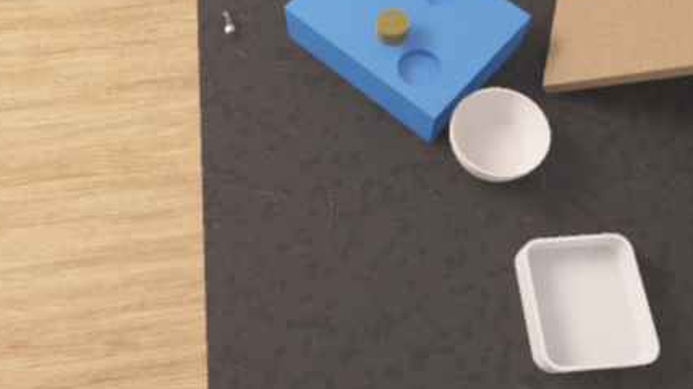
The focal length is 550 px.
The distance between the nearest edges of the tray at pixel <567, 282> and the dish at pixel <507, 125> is 5.1 centimeters.
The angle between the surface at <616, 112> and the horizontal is 0 deg.
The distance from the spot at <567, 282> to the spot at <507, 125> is 14.2 centimeters.
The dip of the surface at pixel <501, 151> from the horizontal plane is 0 deg.
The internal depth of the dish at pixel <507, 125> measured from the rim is 3.2 centimeters.
